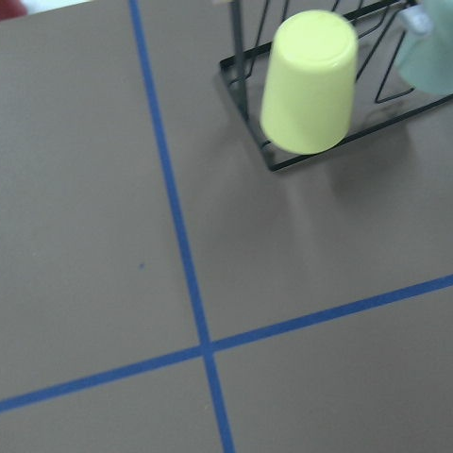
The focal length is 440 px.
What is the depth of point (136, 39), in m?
0.483
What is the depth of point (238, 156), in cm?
45.3
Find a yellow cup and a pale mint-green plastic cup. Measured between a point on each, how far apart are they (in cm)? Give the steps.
Yellow cup: at (309, 90), depth ≈ 30.5 cm
Pale mint-green plastic cup: at (441, 63), depth ≈ 35.6 cm
Gap in the image plane ≈ 12.0 cm
Depth gap = 35.6 - 30.5 = 5.1 cm
Straight-line distance = sqrt(gap in the image plane^2 + depth gap^2) = sqrt(12.0^2 + 5.1^2) = 13.0 cm
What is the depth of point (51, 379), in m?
0.406
